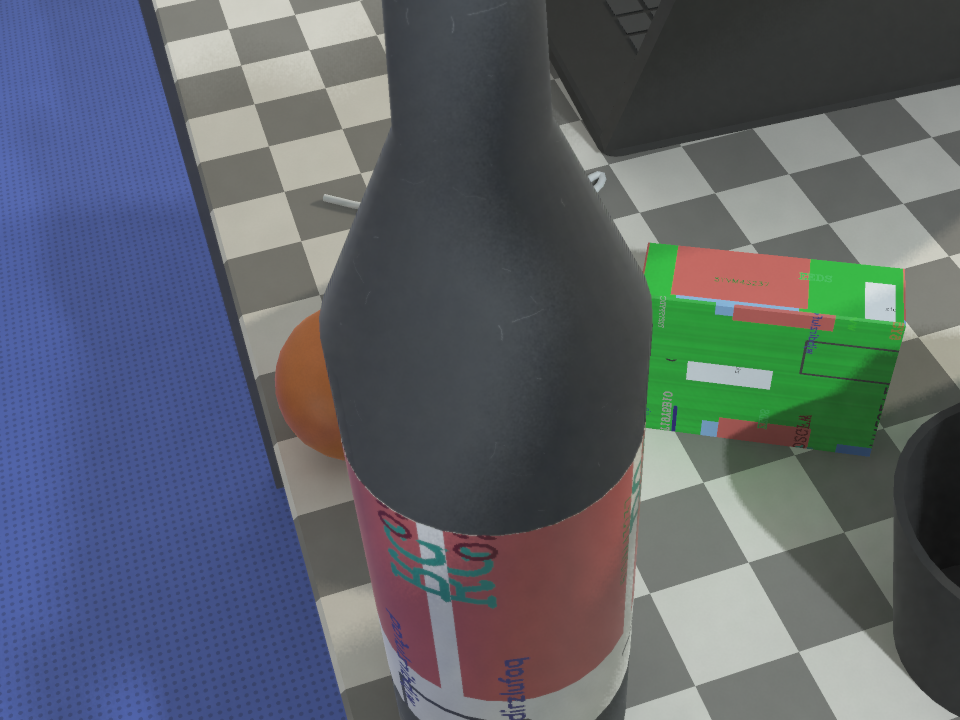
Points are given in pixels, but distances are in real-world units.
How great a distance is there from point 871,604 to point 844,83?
27.3 centimetres

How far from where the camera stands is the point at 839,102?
2.053 ft

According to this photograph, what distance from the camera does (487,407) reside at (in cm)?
25.9

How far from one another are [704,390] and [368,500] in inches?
8.16

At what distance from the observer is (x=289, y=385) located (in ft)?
1.53

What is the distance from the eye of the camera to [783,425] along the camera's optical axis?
0.48m

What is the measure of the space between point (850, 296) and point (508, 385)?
0.733 feet

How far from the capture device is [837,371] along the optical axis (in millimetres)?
454

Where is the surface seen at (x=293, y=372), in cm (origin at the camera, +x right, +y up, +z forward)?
(-6.9, -0.5, 46.4)

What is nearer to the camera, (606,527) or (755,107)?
(606,527)

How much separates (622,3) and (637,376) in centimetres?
45.7

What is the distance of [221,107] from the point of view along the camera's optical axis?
0.66 m

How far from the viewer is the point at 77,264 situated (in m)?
1.64

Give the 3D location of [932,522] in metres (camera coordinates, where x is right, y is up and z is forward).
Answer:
(0.153, -0.055, 0.425)

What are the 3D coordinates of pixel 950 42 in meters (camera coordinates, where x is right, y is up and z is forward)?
(0.218, 0.147, 0.584)

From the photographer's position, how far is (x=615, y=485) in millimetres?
296

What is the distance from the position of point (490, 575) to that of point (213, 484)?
1126mm

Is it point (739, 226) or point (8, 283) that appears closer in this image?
point (739, 226)

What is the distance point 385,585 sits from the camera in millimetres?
330

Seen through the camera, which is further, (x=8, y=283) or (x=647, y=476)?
(x=8, y=283)

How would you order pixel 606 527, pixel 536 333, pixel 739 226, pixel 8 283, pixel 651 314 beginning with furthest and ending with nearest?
pixel 8 283
pixel 739 226
pixel 606 527
pixel 651 314
pixel 536 333

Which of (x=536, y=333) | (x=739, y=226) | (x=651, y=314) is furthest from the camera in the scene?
(x=739, y=226)

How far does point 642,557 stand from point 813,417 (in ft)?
0.28
